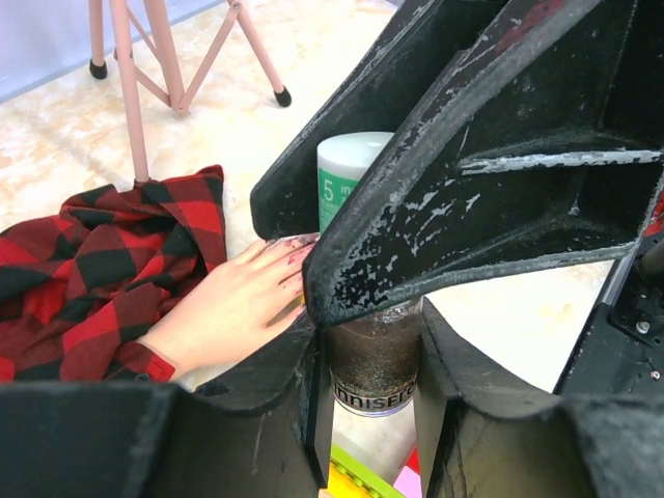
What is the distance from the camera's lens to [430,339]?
101 mm

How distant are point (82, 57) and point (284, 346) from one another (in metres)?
0.700

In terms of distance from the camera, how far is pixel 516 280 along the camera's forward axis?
49.7cm

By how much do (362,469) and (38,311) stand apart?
0.973 feet

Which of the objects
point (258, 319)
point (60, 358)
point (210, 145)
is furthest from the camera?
point (210, 145)

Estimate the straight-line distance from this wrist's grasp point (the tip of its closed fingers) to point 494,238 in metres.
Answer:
0.060

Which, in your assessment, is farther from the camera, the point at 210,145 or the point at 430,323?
the point at 210,145

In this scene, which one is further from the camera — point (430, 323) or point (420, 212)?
point (430, 323)

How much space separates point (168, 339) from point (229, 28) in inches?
13.26

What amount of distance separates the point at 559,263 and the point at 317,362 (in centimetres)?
5.8

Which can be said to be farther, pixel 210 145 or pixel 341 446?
pixel 210 145

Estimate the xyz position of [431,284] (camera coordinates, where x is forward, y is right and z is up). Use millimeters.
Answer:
(91, 21, -7)

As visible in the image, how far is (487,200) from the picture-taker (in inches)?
3.55

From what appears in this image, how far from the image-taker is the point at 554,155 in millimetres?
85

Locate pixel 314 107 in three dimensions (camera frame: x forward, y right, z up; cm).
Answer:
(62.4, -2.2, 19.6)

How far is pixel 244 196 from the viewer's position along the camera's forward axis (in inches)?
20.82

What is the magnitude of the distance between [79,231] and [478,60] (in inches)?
16.24

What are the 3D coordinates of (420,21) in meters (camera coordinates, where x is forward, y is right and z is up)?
(0.089, 0.018, 0.046)

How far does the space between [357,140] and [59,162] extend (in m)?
0.549

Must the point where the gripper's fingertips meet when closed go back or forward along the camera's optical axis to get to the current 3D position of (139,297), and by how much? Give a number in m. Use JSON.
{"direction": "forward", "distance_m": 0.206}

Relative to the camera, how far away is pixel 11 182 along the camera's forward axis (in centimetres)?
51.5

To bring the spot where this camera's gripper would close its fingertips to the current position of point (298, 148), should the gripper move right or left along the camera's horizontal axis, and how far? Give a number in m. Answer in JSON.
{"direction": "left", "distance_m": 0.021}

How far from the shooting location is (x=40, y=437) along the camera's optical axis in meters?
0.034

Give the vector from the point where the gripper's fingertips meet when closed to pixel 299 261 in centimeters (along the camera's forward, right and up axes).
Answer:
(27.0, -4.3, 0.8)

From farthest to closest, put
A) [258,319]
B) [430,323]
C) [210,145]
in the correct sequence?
[210,145]
[258,319]
[430,323]

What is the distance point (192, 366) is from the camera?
36.8 cm

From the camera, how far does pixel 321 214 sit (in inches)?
3.56
